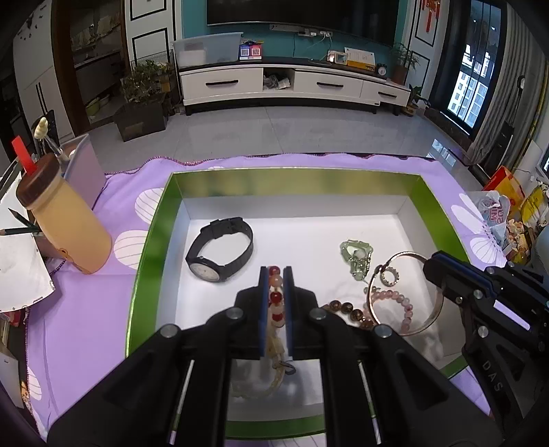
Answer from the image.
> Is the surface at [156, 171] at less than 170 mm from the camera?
no
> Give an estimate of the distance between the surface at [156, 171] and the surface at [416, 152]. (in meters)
~1.725 m
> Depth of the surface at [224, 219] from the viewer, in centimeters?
~21.6 cm
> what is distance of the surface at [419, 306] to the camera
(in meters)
~0.180 m
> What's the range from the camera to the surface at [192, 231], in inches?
~8.9 in
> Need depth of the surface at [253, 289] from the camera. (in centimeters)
~10.0 cm
